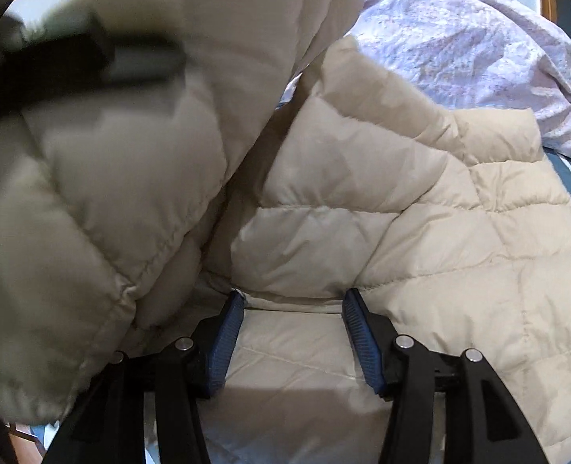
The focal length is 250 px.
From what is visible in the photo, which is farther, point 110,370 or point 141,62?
point 110,370

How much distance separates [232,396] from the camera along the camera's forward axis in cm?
7.3

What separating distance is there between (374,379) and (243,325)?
2.54 inches

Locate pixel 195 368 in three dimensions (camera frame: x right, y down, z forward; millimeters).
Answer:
(-28, 42, 64)

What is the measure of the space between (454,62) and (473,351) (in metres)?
0.365

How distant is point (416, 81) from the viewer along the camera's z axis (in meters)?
0.263

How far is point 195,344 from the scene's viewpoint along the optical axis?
7.2 centimetres

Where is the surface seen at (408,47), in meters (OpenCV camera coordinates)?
(0.166, -0.256, 0.234)

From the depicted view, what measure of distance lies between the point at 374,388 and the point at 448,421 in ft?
0.094

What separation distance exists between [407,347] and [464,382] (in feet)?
0.078

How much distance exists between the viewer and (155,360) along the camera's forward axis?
6.6 centimetres

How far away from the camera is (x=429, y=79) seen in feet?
0.833

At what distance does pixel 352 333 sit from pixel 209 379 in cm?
6.2

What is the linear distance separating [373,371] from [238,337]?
2.35 inches

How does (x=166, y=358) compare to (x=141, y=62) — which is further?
(x=166, y=358)

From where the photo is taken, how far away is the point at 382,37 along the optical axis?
0.244m

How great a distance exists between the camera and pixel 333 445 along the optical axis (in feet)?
0.197

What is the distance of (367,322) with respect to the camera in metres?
0.084

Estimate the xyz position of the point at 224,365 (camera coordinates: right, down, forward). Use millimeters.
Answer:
(-23, 49, 79)

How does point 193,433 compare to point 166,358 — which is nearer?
point 193,433

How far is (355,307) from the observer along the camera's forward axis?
9.6 centimetres
